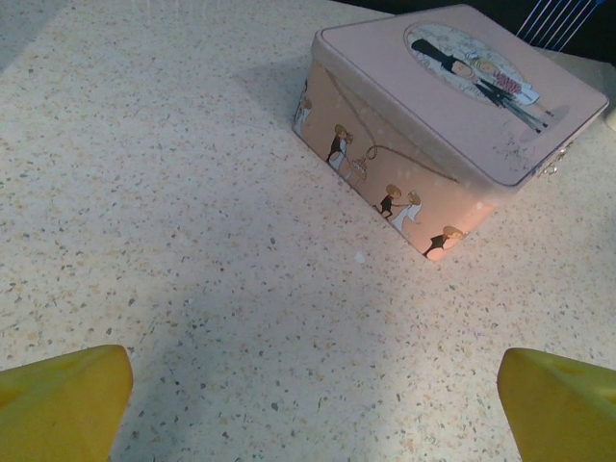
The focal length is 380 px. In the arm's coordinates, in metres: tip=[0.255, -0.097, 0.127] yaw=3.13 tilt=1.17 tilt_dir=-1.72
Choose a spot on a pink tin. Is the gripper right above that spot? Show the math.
Pink tin: at (452, 126)
Spot straight below the gripper: (243, 444)
Offset right in the image ≈ 0.104 m
Offset up in the image ≈ 0.174 m
Image right, in the arm's axes = (cos(yaw), sin(yaw)) = (cos(3.13), sin(3.13)) = (-1.000, 0.012)
Image up, in the arm's axes = (-sin(yaw), cos(yaw)) = (-0.012, -1.000)
Move = offset right * image right + offset up * image up = 0.104 * (-1.000, 0.012) + 0.174 * (-0.012, -1.000) = (-0.106, -0.173) m
Target = tip + move = (0.255, -0.097) + (-0.106, -0.173) = (0.149, -0.270) m
Length of the move = sqrt((-0.106)^2 + (-0.173)^2) = 0.203 m
Lined up (within 0.02 m)? 0.203 >= 0.02, so no
